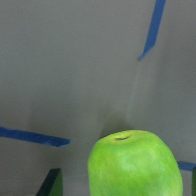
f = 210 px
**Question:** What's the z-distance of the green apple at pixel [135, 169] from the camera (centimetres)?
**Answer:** 15.8 centimetres

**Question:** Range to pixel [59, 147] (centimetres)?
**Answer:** 21.8 centimetres

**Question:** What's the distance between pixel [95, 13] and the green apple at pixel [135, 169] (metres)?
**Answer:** 0.145 metres

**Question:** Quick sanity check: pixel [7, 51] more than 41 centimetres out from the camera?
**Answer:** nope

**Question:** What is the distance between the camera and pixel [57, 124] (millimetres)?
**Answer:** 214 millimetres

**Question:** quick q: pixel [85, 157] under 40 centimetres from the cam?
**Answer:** yep

